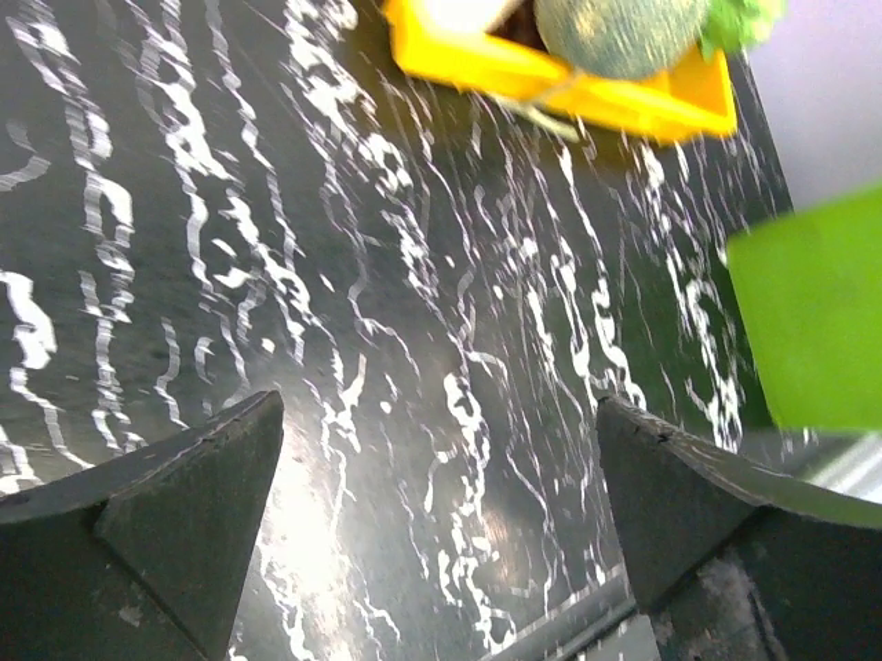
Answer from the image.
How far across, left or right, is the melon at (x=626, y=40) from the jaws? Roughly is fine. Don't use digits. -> Right by twelve centimetres
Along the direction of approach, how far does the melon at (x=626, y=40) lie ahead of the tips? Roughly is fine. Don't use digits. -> Thirty centimetres
